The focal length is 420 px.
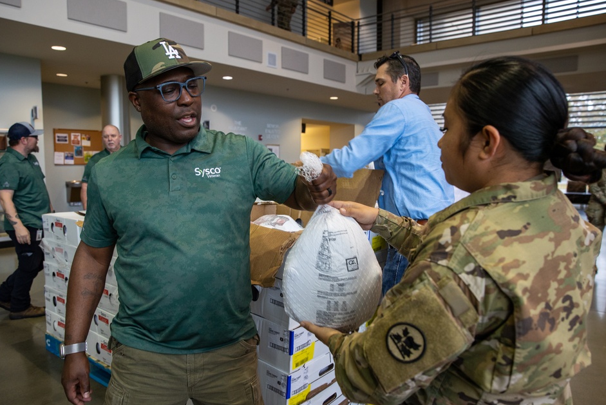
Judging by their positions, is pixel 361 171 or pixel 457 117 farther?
pixel 361 171

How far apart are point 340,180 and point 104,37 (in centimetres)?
487

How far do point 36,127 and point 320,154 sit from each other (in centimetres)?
662

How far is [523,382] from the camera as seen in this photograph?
0.72m

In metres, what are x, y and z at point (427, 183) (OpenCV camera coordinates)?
(0.58, -0.09, 1.93)

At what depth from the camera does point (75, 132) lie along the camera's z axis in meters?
8.72

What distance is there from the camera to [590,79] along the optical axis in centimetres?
809

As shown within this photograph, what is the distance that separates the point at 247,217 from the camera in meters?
1.36

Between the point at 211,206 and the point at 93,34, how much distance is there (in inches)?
205

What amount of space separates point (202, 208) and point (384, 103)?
51.2 inches

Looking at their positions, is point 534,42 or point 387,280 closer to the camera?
point 387,280

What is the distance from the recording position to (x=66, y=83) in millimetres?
8505

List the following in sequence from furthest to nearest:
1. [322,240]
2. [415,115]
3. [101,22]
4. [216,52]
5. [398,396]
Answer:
1. [216,52]
2. [101,22]
3. [415,115]
4. [322,240]
5. [398,396]

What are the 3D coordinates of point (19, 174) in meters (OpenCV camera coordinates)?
(-2.54, -0.25, 3.76)

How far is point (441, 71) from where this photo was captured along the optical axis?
29.2 ft

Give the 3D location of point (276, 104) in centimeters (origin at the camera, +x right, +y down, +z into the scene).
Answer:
(-64, -240, 1018)

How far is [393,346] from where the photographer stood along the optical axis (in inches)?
29.0

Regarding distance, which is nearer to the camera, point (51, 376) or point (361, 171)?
point (361, 171)

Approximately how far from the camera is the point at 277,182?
132 cm

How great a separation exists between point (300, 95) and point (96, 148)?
4.75m

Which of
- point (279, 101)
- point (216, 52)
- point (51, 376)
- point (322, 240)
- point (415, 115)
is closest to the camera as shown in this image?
point (322, 240)

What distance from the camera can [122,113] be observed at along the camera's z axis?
7428mm

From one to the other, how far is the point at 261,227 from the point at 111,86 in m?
6.82
